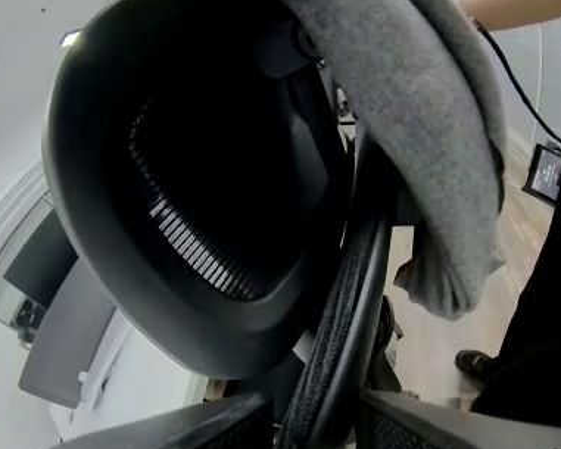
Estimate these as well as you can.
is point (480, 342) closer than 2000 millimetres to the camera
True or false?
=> true
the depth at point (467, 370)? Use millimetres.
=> About 640 millimetres.
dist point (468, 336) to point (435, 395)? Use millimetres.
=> Straight line: 352 millimetres.
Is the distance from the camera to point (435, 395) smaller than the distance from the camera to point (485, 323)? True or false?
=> true
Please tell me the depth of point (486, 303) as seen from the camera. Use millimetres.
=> I'd say 823 millimetres.
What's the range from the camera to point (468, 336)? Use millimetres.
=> That's 763 millimetres.
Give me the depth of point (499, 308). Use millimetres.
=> Around 770 millimetres.
